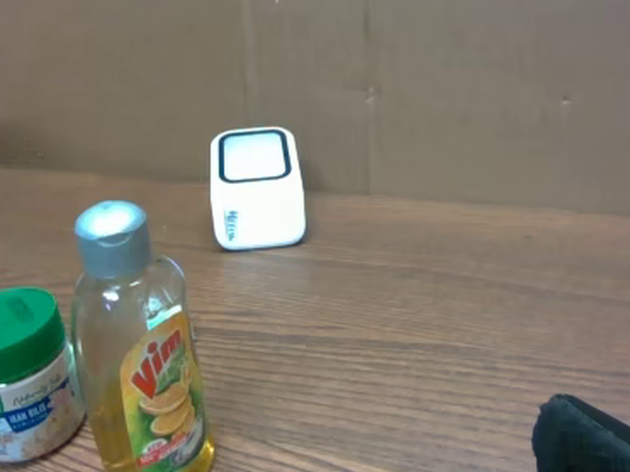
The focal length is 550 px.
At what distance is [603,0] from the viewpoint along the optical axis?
49.9 centimetres

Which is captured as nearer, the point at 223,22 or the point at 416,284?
the point at 416,284

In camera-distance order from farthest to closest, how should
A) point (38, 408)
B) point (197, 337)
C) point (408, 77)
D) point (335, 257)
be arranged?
point (408, 77) → point (335, 257) → point (197, 337) → point (38, 408)

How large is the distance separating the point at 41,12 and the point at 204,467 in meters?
0.657

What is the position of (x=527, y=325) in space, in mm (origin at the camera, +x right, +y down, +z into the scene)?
(156, 66, 421)

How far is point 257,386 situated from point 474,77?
0.379 m

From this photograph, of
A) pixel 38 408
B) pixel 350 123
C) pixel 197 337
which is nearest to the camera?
pixel 38 408

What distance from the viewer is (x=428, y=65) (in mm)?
570

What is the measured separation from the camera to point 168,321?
250 millimetres

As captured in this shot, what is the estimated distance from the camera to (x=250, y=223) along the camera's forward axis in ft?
1.732

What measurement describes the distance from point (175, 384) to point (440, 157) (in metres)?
0.430

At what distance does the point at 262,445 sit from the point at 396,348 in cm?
12.4

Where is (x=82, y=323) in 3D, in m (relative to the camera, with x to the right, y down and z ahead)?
(-0.105, 0.040, 0.243)

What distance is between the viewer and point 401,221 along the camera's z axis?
0.587 m

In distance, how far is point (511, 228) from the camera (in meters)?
0.560

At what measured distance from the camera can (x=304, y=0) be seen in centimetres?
57.8

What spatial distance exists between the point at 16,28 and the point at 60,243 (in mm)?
361

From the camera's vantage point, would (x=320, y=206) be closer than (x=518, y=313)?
No

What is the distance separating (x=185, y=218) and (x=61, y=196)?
204 millimetres

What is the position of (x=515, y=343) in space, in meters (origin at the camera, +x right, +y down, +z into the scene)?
(0.141, 0.076, 0.404)

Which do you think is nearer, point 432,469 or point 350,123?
point 432,469

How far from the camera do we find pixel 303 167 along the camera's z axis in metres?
0.667

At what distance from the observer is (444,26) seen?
549 mm
